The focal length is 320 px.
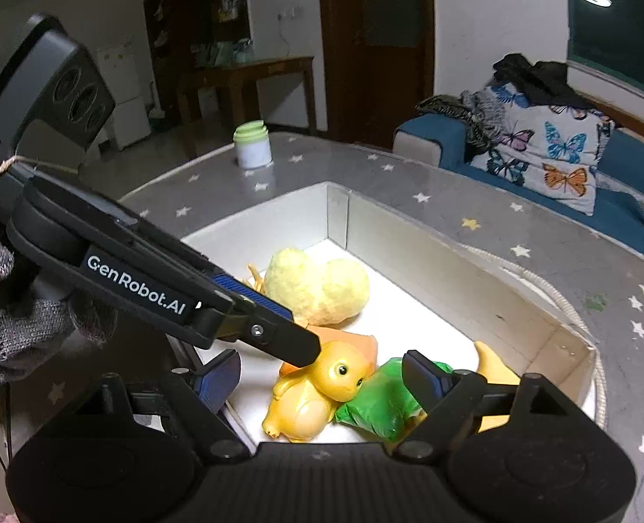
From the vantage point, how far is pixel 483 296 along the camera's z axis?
21.4 cm

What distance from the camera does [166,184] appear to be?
535 mm

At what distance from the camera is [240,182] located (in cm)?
50.2

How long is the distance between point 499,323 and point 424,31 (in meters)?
2.135

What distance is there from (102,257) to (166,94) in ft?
14.913

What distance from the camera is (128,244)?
0.266 feet

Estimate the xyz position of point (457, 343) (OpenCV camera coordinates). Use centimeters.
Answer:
(10.8, 6.4, 23.5)

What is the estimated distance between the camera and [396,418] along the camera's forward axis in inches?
5.98

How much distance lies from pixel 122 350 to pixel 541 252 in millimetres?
462

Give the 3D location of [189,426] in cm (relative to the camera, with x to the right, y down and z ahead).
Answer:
(-3.0, 3.6, 6.1)

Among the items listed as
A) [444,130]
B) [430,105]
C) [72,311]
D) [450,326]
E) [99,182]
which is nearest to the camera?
[72,311]

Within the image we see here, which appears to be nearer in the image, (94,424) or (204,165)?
(94,424)

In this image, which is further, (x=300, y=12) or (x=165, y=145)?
(x=165, y=145)

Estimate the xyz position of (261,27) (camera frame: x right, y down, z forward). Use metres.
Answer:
(-0.507, -1.996, 2.189)

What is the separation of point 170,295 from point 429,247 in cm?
19.9

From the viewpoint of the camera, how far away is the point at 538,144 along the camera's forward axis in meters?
1.111

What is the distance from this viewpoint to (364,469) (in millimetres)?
49

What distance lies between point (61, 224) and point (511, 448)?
121mm

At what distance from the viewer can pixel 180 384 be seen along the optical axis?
0.080 metres

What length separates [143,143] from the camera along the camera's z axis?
3.445 m

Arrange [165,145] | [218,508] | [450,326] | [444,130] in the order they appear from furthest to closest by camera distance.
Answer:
[165,145] > [444,130] > [450,326] > [218,508]

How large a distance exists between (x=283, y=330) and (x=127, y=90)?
14.457ft

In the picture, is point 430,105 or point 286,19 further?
point 286,19
